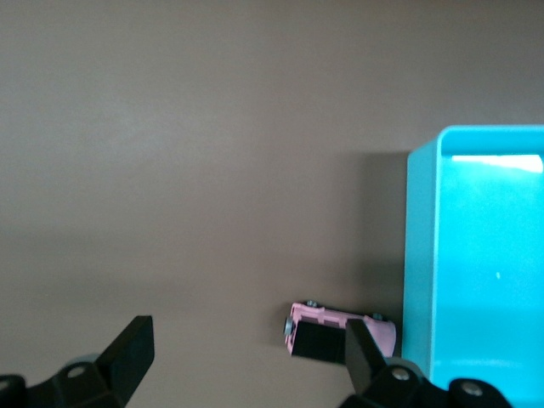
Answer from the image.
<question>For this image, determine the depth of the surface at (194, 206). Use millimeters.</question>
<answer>Roughly 398 mm</answer>
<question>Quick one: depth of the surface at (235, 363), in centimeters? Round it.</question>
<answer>Roughly 40 cm</answer>
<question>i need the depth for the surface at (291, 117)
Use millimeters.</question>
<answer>Roughly 389 mm</answer>
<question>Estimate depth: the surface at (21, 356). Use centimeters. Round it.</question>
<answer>Roughly 41 cm</answer>
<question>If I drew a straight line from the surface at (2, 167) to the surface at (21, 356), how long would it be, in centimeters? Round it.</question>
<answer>Roughly 24 cm</answer>
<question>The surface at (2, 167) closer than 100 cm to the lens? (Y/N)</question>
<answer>Y</answer>
